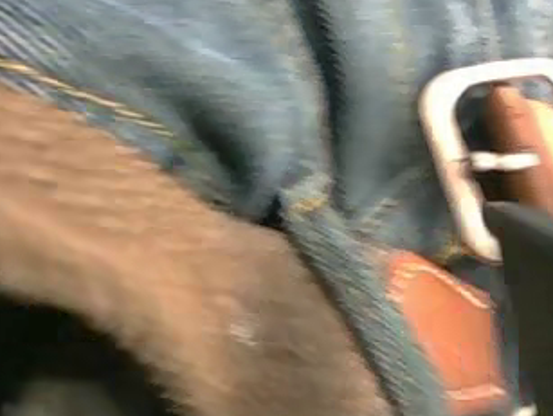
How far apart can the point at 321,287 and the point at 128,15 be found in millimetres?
44

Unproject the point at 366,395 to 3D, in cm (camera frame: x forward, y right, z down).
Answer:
(9.9, 1.3, 2.6)

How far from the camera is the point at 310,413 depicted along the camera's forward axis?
0.09 m

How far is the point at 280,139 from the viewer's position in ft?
0.34

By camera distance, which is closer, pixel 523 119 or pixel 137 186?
pixel 137 186

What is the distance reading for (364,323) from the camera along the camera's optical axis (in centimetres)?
10.0

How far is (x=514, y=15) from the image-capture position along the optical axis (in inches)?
6.74

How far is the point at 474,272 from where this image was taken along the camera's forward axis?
13.0 centimetres

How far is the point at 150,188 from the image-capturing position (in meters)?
0.08

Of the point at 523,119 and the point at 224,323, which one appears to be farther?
the point at 523,119

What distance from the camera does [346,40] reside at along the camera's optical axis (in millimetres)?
122

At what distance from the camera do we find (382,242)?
4.66 inches

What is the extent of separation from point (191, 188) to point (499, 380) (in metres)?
0.07

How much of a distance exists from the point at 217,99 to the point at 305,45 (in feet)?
0.09

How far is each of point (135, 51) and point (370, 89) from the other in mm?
54

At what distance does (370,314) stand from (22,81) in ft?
0.18

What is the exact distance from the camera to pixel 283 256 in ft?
0.31

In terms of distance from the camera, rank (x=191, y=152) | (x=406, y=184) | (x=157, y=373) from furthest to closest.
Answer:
(x=406, y=184) → (x=191, y=152) → (x=157, y=373)

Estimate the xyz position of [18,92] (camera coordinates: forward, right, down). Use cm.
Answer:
(7.5, -2.7, -1.2)

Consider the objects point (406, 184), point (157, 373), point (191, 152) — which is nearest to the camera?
point (157, 373)

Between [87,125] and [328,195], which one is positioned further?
[328,195]

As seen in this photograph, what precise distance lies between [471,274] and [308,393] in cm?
5.1

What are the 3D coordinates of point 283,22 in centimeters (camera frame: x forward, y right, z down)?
(11.1, 0.1, -2.9)
